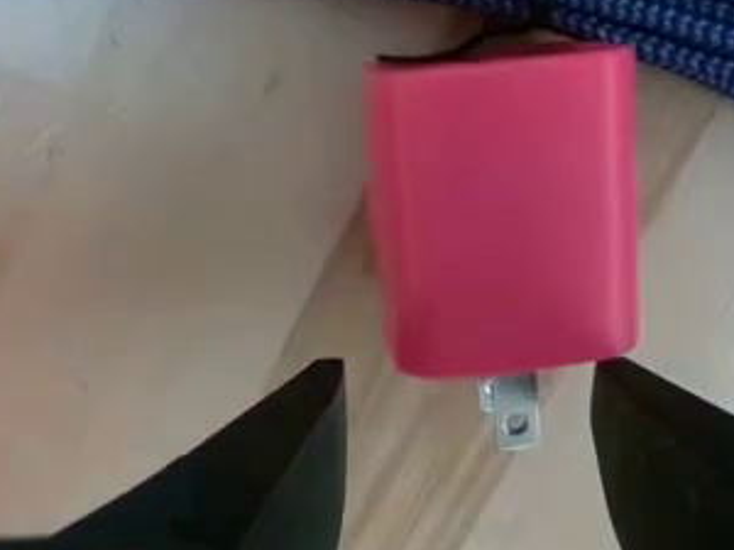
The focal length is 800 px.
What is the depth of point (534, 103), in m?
0.093
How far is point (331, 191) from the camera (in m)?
0.126
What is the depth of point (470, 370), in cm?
10.1
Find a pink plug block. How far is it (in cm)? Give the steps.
Pixel: (502, 130)
Edges: (501, 55), (507, 373)
Size in the image = sqrt((507 - 501)**2 + (373 - 55)**2) = 318 px
Actual size ~ 3.9 cm
Depth = focal length * actual size / size in the image = 800 * 3.9 / 318 = 9.8 cm
